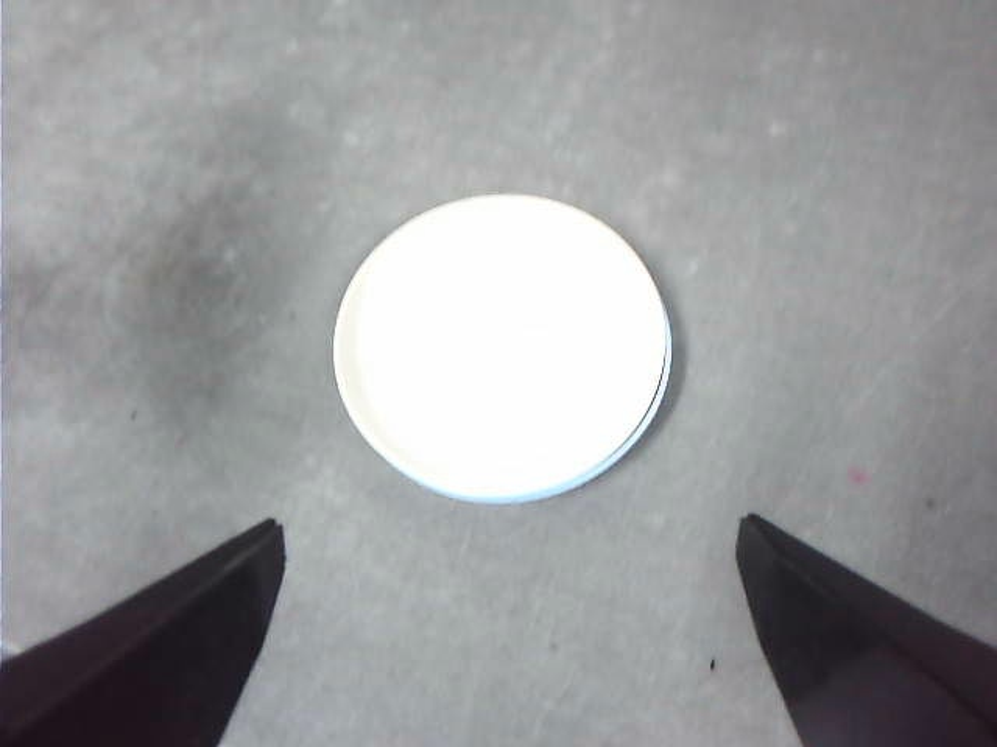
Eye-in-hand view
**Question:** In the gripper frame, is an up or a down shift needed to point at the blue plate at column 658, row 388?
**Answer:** In the gripper's frame, pointing straight at the blue plate at column 658, row 388 requires the gripper to move down.

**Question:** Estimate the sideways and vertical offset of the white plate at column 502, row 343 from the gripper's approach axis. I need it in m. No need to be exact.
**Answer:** Move the gripper 0.01 m left and 0.08 m down.

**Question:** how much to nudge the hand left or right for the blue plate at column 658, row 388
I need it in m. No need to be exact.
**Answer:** Close to 0.09 m right.

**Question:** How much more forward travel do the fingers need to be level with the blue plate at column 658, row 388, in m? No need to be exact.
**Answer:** 0.28 m in the pointing direction.

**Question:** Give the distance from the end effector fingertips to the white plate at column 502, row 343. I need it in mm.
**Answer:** Approximately 341 mm.

